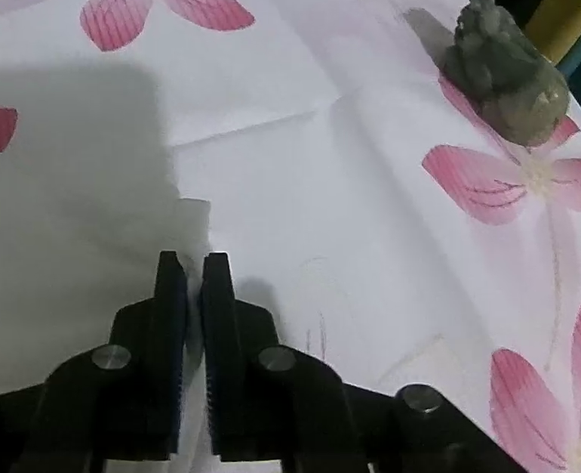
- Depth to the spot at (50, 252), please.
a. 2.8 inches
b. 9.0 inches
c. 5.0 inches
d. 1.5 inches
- c.
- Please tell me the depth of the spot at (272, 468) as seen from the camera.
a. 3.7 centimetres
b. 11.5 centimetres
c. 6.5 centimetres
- b.
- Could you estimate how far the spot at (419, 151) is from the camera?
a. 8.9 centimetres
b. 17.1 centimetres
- b.
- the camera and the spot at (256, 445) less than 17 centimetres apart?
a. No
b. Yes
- b.
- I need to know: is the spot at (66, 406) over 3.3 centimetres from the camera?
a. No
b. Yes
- b.
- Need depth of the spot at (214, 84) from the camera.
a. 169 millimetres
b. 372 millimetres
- a.
